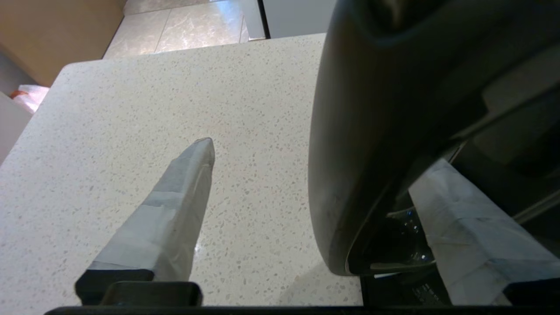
**Question:** Determine whether the spot at (220, 116) or the spot at (230, 246) is closer to the camera.
**Answer:** the spot at (230, 246)

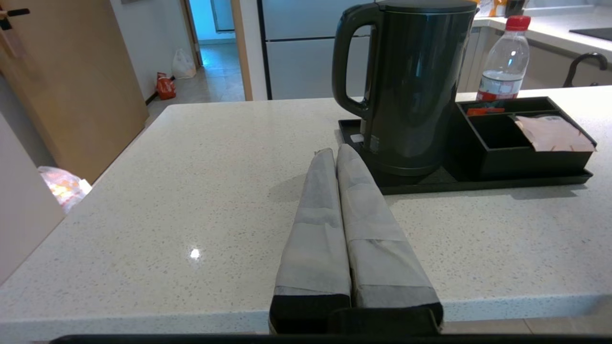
**Question:** Determine whether the spot at (51, 325) or the spot at (172, 166) is closer to the camera.
**Answer:** the spot at (51, 325)

